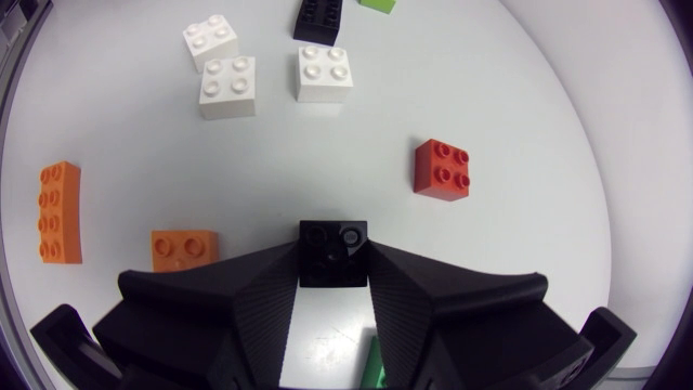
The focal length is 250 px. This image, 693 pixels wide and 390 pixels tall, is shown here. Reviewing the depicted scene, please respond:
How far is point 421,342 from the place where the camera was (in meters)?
0.040

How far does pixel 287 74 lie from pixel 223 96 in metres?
0.052

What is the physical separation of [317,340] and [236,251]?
6.5cm

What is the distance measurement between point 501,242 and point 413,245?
0.294ft

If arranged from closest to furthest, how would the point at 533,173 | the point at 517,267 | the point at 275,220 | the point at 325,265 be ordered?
the point at 325,265
the point at 275,220
the point at 517,267
the point at 533,173

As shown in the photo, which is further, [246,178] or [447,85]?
[447,85]

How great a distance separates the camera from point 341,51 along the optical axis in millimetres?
140

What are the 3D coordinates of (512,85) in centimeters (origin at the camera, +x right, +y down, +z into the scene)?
(21.6, -12.0, 23.0)

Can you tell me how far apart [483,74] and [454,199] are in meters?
0.163

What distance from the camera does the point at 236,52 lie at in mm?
142

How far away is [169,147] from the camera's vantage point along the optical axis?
0.392ft

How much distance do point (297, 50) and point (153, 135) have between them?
0.114m

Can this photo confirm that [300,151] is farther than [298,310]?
Yes

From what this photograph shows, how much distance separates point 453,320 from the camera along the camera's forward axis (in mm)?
37

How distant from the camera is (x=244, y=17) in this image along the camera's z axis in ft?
0.509

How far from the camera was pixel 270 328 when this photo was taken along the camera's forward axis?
0.192 feet

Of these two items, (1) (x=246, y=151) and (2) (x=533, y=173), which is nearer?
(1) (x=246, y=151)

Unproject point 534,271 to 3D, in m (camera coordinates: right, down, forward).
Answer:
(0.188, 0.085, 0.168)

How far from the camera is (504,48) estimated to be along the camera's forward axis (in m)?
0.256

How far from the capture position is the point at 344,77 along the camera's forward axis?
0.135 metres

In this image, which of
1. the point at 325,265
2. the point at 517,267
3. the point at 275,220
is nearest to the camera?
the point at 325,265

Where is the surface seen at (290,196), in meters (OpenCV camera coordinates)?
(-0.025, 0.008, 0.132)

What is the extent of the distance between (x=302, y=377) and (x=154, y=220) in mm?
120
